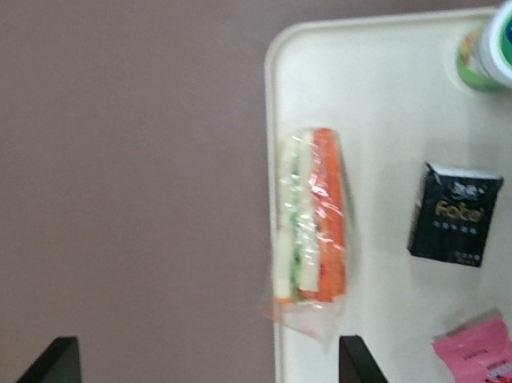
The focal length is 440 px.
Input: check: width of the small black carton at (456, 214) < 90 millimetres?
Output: Yep.
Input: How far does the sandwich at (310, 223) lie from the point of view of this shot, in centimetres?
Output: 37 centimetres.
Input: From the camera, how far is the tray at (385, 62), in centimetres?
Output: 35 centimetres.
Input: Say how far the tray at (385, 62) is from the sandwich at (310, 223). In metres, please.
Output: 0.14 metres.
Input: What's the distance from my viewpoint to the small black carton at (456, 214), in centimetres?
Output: 33 centimetres.
